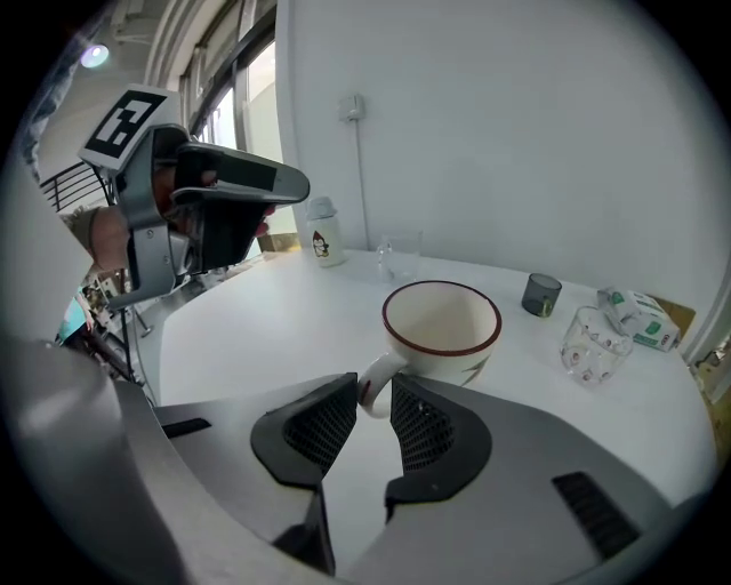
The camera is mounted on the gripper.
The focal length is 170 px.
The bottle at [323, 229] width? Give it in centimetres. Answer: Something like 7.8cm.
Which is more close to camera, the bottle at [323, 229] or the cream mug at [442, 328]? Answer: The cream mug sits closer.
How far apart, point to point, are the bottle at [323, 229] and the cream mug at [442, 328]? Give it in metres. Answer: Around 0.385m, point to point.
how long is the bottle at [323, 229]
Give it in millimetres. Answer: I'd put the bottle at [323, 229] at 177mm.
